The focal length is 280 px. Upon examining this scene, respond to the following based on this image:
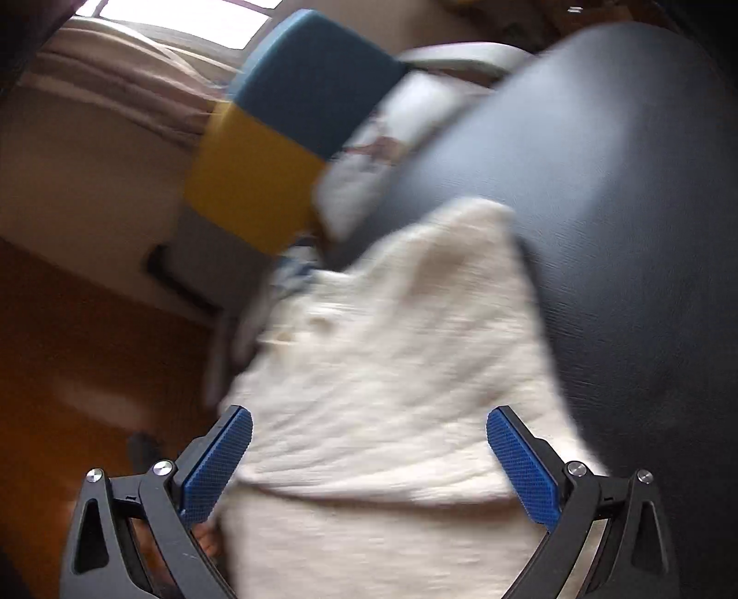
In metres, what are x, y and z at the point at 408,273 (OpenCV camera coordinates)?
(0.026, -0.030, 0.181)

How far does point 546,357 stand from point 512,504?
0.228 feet

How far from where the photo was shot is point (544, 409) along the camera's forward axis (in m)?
0.104

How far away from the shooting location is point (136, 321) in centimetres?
112.7

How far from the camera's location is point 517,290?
129mm

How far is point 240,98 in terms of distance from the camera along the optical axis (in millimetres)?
541

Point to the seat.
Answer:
(622, 207)

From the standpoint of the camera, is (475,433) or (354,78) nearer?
(475,433)

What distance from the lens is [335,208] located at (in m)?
0.594

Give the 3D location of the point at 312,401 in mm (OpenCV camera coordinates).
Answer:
(-49, 70, 236)

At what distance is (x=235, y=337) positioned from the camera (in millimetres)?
903

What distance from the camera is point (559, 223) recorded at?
120 mm

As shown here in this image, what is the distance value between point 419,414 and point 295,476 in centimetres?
13.9

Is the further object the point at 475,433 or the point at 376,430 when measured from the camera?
the point at 376,430

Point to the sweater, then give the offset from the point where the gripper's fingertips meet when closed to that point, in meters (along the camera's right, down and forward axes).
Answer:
[391, 369], offset (0.014, -0.005, 0.052)

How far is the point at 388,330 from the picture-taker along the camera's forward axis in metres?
0.192

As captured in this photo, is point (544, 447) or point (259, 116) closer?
point (544, 447)

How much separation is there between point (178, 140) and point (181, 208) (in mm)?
271

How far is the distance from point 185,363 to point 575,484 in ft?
5.170
